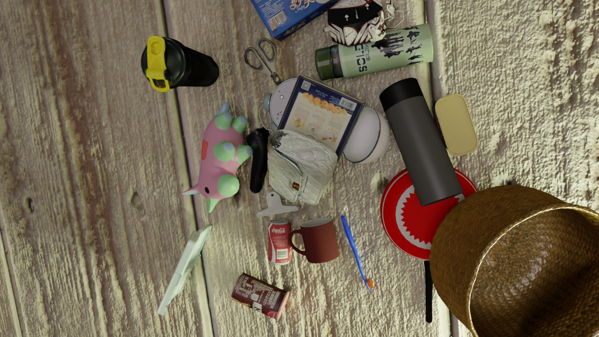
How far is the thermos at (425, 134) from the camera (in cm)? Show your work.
Edges: (396, 81), (443, 199)
Physical size across the line of sight ≈ 25.0 cm
Apparent size = √((443 − 396)² + (199 − 81)²) = 127 px
Focal length ≈ 430 px
Depth = focal length × physical size / apparent size = 430 × 25.0 / 127 = 84.6 cm
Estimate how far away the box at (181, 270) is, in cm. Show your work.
Edges: (202, 228), (163, 315)
Physical size across the line of sight ≈ 22.2 cm
Apparent size = √((202 − 163)² + (315 − 228)²) = 95 px
Depth = focal length × physical size / apparent size = 430 × 22.2 / 95 = 100.5 cm
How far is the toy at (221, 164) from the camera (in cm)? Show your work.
Edges: (243, 115), (208, 212)
Physical size across the line of sight ≈ 23.0 cm
Apparent size = √((243 − 208)² + (212 − 115)²) = 103 px
Depth = focal length × physical size / apparent size = 430 × 23.0 / 103 = 96.0 cm
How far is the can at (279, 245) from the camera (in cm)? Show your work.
Edges: (279, 218), (279, 265)
Physical size across the line of sight ≈ 10.6 cm
Apparent size = 265 − 218 = 47 px
Depth = focal length × physical size / apparent size = 430 × 10.6 / 47 = 97.0 cm
